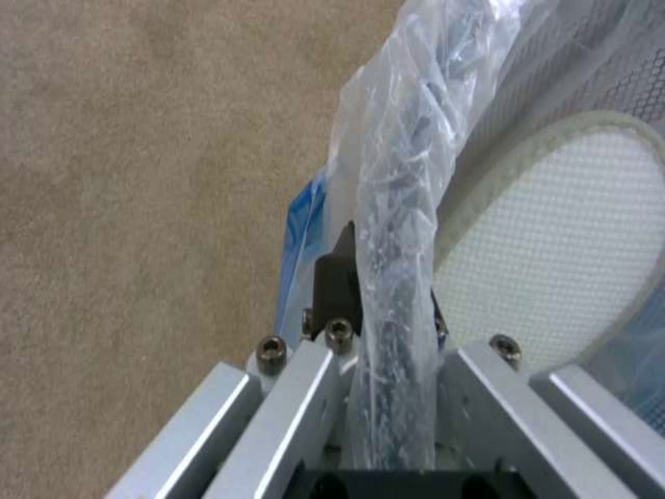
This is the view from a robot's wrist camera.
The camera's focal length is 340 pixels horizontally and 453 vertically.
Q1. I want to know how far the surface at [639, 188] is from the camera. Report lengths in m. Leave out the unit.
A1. 0.181

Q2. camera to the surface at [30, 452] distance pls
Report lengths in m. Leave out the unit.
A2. 0.318

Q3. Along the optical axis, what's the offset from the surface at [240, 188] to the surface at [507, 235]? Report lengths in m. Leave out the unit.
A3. -0.273

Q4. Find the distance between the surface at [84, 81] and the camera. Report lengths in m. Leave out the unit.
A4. 0.423

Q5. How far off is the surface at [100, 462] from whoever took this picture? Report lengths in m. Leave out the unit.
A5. 0.333

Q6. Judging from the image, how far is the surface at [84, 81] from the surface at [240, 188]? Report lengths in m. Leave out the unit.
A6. 0.215

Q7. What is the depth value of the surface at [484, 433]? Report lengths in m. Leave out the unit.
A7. 0.080

